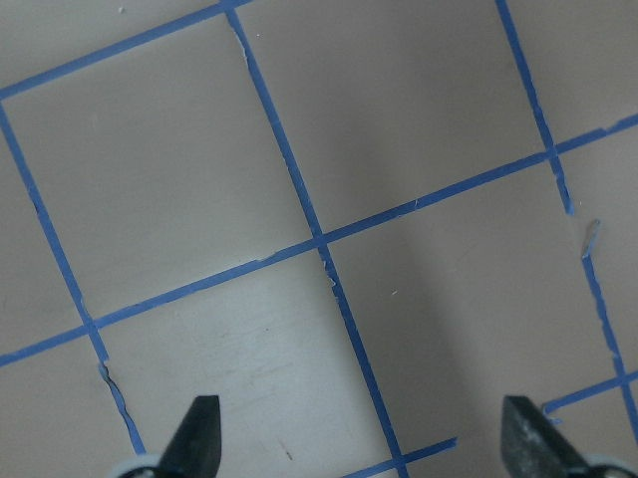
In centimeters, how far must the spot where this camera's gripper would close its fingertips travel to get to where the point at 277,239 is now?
30.4

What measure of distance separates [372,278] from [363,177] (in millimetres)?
100

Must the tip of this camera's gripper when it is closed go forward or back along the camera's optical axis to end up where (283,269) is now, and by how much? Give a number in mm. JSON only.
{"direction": "forward", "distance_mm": 295}

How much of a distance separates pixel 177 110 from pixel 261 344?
24.2 centimetres

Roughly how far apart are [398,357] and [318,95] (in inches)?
10.66

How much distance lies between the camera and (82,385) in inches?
18.08

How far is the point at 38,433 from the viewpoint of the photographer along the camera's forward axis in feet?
1.514

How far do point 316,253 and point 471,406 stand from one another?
22.3 centimetres

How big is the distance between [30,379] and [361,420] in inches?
13.13

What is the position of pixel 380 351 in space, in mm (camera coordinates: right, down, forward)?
(57, 114, 464)

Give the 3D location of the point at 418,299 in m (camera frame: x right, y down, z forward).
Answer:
(0.095, 0.061, 0.461)

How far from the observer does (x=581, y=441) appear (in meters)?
0.477

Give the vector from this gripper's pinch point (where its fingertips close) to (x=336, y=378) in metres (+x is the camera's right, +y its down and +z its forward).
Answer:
(0.001, 0.083, 0.304)

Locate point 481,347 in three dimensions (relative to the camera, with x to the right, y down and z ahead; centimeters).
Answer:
(16.0, 11.0, 46.6)

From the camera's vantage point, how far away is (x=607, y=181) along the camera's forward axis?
0.457m

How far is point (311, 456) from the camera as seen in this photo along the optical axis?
1.542 ft

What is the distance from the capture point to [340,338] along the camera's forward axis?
0.462 metres

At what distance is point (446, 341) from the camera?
465 millimetres

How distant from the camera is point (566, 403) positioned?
47.3 centimetres

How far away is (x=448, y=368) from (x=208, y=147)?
0.324 meters

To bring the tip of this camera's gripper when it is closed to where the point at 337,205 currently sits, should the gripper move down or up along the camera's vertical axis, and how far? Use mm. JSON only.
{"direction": "up", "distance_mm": 90}

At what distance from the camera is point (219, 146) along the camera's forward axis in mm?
445
